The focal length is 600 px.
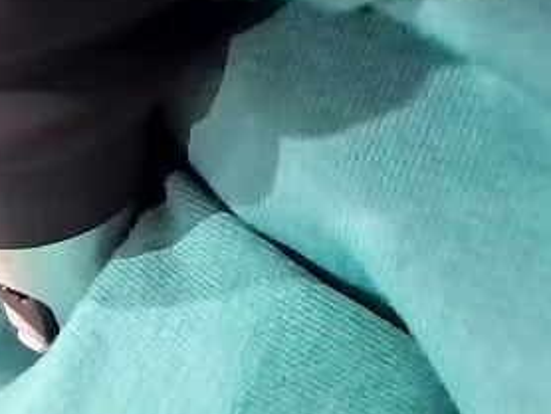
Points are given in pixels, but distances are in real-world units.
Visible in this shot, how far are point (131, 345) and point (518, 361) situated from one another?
0.144ft

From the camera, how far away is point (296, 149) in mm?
64

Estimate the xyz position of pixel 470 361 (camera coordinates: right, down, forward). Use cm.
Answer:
(2.1, 1.6, 6.3)

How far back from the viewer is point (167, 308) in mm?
73

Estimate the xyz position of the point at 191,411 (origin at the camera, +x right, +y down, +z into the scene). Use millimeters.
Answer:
(-10, 23, 70)

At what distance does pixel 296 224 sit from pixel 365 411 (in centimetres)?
2.2

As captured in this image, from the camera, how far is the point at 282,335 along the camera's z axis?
0.068 meters

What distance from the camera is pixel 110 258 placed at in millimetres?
77

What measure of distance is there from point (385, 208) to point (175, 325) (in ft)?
0.095

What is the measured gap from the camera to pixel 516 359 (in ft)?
0.203

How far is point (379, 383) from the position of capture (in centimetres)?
6.7

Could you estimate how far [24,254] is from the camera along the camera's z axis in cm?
7.5

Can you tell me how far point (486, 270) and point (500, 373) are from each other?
0.011m

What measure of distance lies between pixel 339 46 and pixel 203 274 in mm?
31

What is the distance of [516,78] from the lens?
0.055 meters

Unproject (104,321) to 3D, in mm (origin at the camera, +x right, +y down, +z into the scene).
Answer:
(-21, 14, 74)

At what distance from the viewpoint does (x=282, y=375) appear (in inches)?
2.65

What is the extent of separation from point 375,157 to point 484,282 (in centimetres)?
1.7
